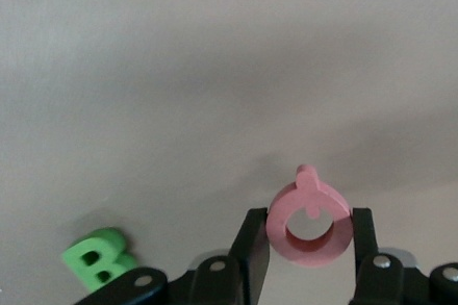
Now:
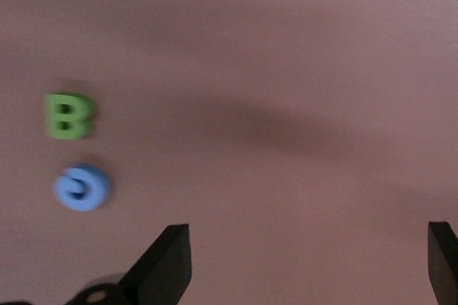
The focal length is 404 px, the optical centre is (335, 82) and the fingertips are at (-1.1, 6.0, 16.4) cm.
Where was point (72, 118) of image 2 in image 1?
[107, 262]
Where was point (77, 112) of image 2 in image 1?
[109, 253]
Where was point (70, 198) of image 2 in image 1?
out of view
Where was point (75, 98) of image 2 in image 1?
[95, 238]
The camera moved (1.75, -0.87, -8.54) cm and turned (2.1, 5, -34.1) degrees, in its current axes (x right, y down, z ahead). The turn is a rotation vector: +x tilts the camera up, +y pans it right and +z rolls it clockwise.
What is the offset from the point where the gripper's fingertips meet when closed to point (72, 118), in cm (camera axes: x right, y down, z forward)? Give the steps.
Same point in image 1: (107, 262)
Lens distortion: small
Without the rotation = (107, 262) rotated by (-2.1, -5, 34.1) degrees = (-16, 109)
Shift in x = -16 - 72 = -88 px
Pixels from centre = -16 - 335 = -351 px
Depth = (focal length · move right - pixels from centre · move ahead) / shift = (404 · 1.75 - (-351) · (-8.54)) / (-88) = (707 - 2997.54) / (-88) = -2290.54 / (-88) = 26.0 cm
Right of the camera ≈ -17.1 cm
Down from the camera ≈ 2.3 cm
Offset = (right, down, depth) - fingertips = (-17.1, 2.3, 26.0) - (-1.1, 6.0, 16.4) = (-16.0, -3.7, 9.6) cm
Would the fingertips close on that exact spot? no
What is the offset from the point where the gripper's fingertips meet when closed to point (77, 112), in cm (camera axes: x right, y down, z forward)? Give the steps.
Same point in image 1: (109, 253)
Lens distortion: small
Without the rotation = (109, 253) rotated by (-2.1, -5, 34.1) degrees = (-8, 102)
Shift in x = -8 - 77 = -85 px
Pixels from centre = -8 - 335 = -343 px
Depth = (focal length · move right - pixels from centre · move ahead) / shift = (404 · 1.75 - (-343) · (-8.54)) / (-85) = (707 - 2929.22) / (-85) = -2222.22 / (-85) = 26.1 cm
Right of the camera ≈ -16.9 cm
Down from the camera ≈ 2.0 cm
Offset = (right, down, depth) - fingertips = (-16.9, 2.0, 26.1) - (-1.1, 6.0, 16.4) = (-15.8, -4.0, 9.7) cm
Would the fingertips close on that exact spot? no
